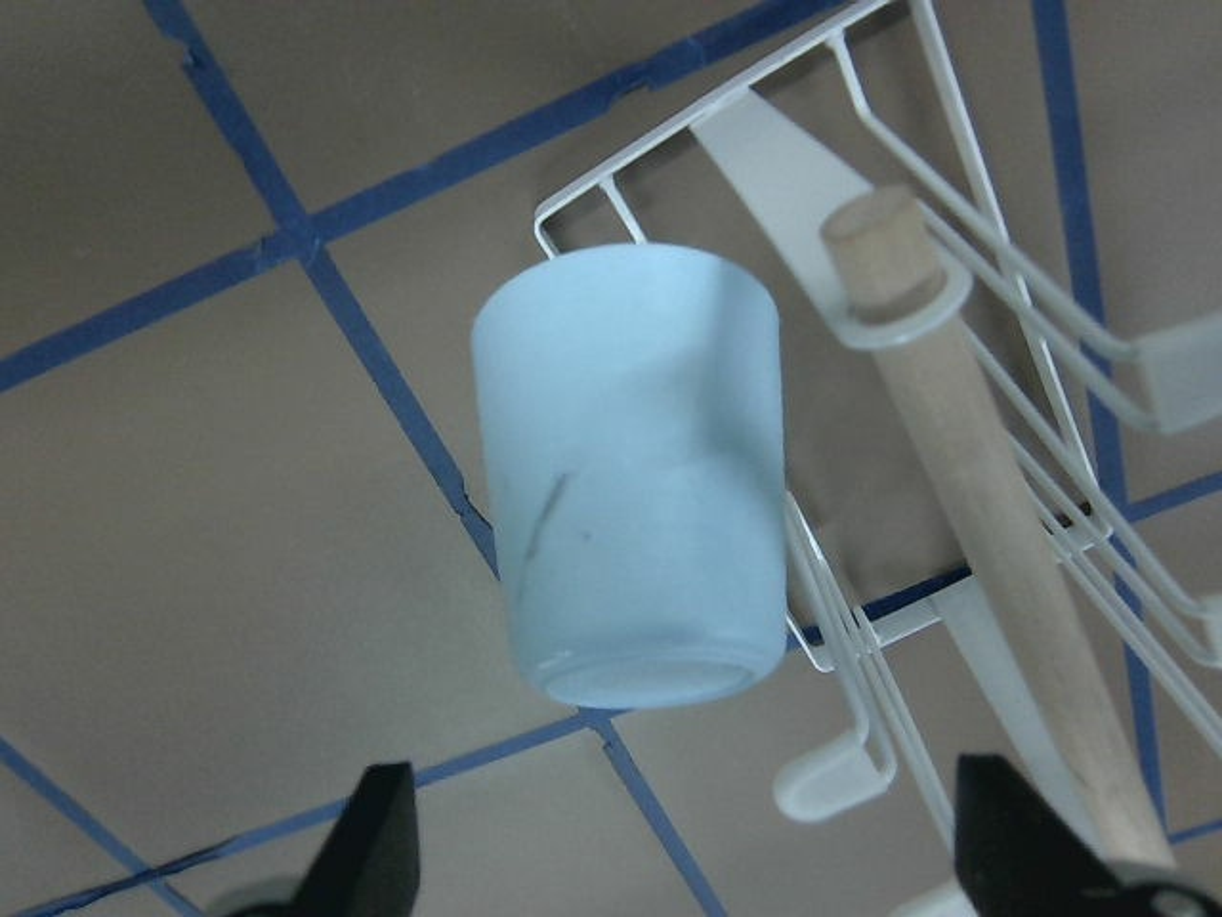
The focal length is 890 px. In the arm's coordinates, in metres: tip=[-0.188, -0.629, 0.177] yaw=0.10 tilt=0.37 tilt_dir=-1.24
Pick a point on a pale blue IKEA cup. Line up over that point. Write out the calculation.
Pale blue IKEA cup: at (631, 358)
Spot straight below the gripper: (601, 390)
Error right in the picture ~ -0.004 m
Error up in the picture ~ 0.067 m
Picture right, in the arm's axes = (cos(yaw), sin(yaw)) = (cos(0.10), sin(0.10)) = (0.995, 0.100)
Picture up, in the arm's axes = (-sin(yaw), cos(yaw)) = (-0.100, 0.995)
Move = error right * picture right + error up * picture up = -0.004 * (0.995, 0.100) + 0.067 * (-0.100, 0.995) = (-0.011, 0.066) m
Target = tip + move = (-0.188, -0.629) + (-0.011, 0.066) = (-0.199, -0.563) m
Length of the move = sqrt((-0.011)**2 + 0.066**2) = 0.067 m
Already lined up (within 0.02 m)? 0.067 >= 0.02, so no
